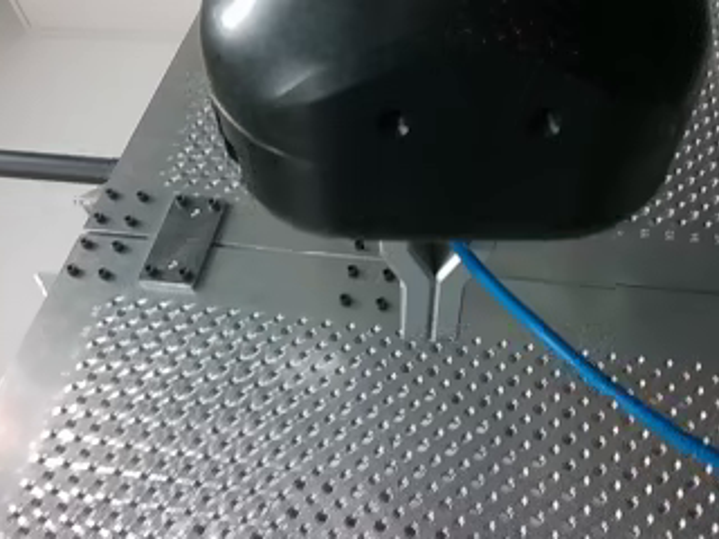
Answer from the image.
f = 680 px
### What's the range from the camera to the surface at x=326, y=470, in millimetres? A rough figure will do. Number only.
472

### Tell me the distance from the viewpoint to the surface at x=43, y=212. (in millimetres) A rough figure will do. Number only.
1655

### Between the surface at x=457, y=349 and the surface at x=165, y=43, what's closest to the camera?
surface at x=457, y=349

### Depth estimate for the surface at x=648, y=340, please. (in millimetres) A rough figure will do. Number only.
509

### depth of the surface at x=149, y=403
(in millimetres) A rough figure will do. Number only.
517

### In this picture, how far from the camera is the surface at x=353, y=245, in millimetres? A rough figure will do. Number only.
592

